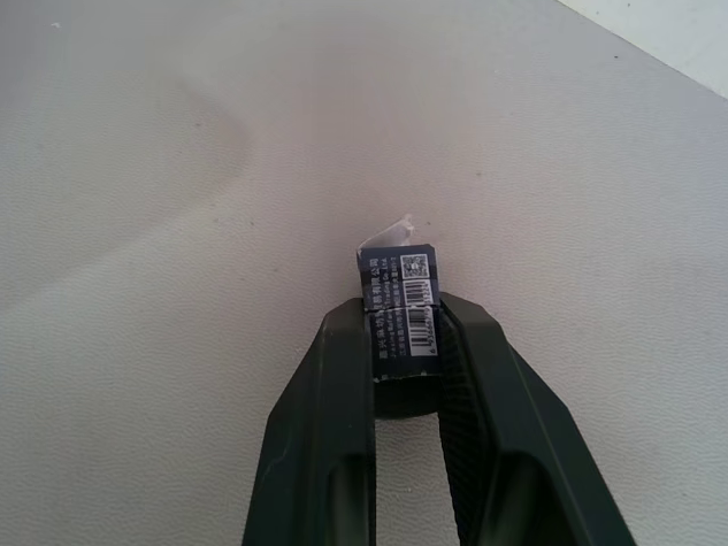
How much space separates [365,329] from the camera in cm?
8.0

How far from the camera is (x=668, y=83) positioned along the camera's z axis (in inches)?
5.08

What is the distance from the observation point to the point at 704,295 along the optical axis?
0.346ft

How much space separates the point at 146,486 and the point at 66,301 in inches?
1.83

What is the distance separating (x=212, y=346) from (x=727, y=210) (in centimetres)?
13.0

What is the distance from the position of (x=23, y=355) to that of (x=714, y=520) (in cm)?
14.5

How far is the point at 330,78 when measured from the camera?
0.130 meters

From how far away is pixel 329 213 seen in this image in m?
0.113

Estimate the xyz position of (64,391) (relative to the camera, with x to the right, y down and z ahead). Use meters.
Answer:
(-0.063, 0.025, 0.095)

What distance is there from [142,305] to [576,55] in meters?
0.137

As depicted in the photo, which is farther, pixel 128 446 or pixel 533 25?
pixel 533 25

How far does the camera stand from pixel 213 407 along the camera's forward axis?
9.3cm

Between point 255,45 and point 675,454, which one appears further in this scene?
point 255,45

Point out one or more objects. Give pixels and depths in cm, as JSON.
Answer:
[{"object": "small dark barcode-labelled clip", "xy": [399, 308], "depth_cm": 8.9}]

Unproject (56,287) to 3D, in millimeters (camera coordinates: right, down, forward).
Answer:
(-72, 3, 104)

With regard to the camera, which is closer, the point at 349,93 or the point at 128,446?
the point at 128,446

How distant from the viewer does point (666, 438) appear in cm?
9.3

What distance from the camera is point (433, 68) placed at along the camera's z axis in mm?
131
